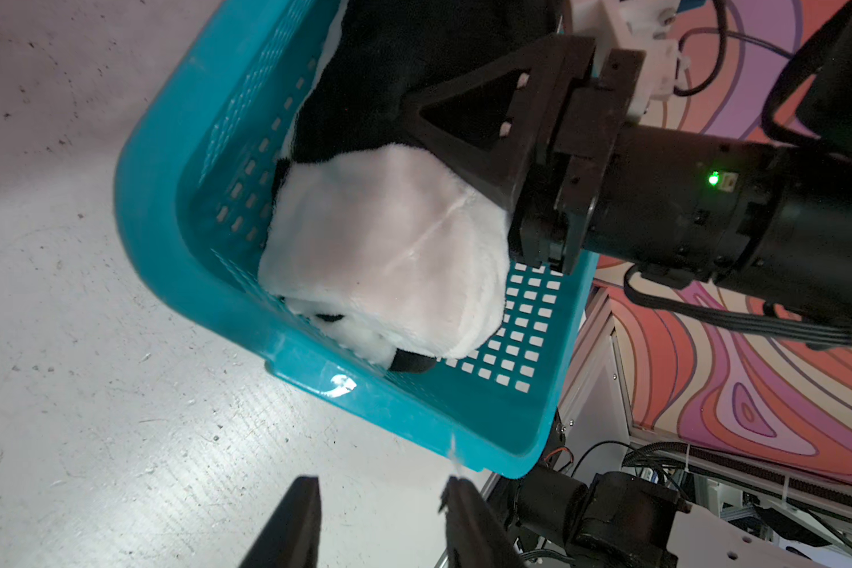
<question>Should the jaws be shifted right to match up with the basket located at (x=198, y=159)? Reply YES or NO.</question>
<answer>NO</answer>
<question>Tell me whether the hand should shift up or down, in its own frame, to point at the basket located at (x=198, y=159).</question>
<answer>up</answer>
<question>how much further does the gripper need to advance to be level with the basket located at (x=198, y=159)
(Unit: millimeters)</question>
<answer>56</answer>
